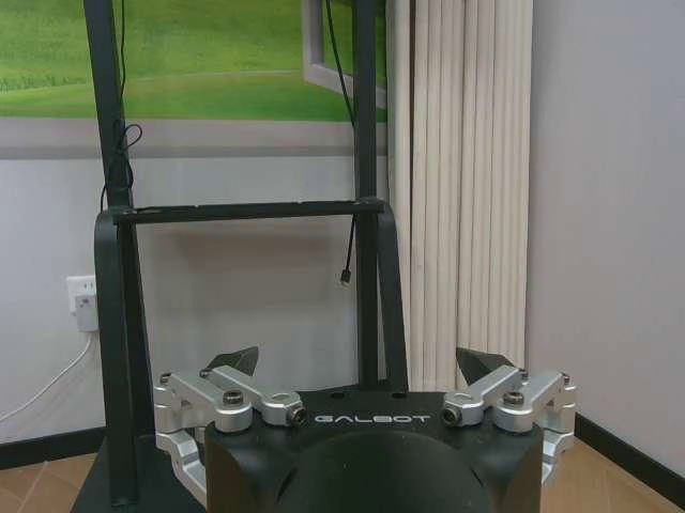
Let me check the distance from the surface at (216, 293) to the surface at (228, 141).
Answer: ~36.5 centimeters
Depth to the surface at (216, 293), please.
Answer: ~102.5 centimeters
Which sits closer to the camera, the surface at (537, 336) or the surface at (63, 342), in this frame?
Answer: the surface at (63, 342)
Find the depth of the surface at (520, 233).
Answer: ~107.3 centimeters
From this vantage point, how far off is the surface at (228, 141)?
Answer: ~97.3 centimeters
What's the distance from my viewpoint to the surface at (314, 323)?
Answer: ~111.3 centimeters
